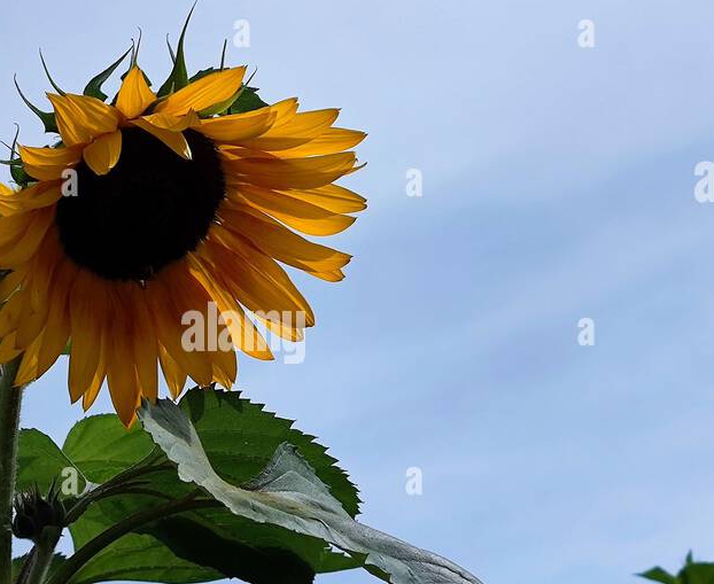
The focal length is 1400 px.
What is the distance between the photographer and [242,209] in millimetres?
1299

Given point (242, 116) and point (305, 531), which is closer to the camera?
point (305, 531)

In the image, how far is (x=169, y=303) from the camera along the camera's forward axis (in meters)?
1.27

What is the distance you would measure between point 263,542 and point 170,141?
33 centimetres

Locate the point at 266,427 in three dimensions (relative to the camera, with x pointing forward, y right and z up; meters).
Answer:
(1.20, -0.08, -0.12)

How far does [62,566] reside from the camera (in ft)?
3.52

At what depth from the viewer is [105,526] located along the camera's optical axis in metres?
1.27

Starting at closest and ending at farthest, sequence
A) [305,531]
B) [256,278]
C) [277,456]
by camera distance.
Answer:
1. [305,531]
2. [277,456]
3. [256,278]

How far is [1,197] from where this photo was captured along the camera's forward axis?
110 cm

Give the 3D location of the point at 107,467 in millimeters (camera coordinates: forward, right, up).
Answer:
(1310, -236, -166)

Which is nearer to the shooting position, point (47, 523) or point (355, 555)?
point (355, 555)

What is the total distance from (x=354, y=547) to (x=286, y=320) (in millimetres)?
419

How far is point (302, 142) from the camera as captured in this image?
4.11 feet

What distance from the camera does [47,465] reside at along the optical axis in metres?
1.29

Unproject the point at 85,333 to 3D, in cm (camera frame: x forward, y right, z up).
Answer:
(123, -24, -4)

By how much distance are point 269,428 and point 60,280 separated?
0.22 meters

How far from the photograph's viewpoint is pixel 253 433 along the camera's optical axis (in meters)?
1.21

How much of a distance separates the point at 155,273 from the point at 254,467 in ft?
0.67

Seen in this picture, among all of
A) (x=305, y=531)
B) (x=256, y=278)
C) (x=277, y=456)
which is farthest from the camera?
(x=256, y=278)

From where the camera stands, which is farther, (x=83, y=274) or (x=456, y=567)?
(x=83, y=274)

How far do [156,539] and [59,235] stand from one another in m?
0.28

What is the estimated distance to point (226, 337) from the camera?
4.13 feet

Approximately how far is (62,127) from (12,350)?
18 cm
